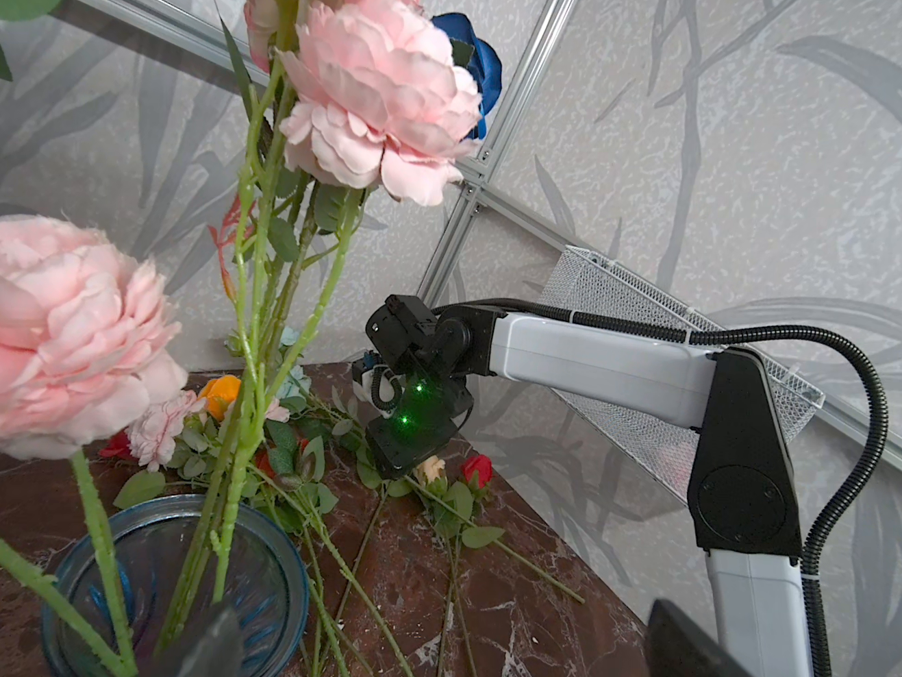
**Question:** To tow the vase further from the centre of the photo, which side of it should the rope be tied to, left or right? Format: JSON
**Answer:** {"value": "left"}

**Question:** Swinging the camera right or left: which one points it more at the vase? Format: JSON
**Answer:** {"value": "left"}

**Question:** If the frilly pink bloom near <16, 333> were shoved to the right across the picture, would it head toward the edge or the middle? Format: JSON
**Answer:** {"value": "the middle"}

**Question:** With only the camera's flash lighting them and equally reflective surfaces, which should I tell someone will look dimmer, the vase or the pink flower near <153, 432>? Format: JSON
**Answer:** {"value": "the pink flower"}

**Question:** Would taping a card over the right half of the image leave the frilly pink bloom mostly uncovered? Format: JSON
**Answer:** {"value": "yes"}

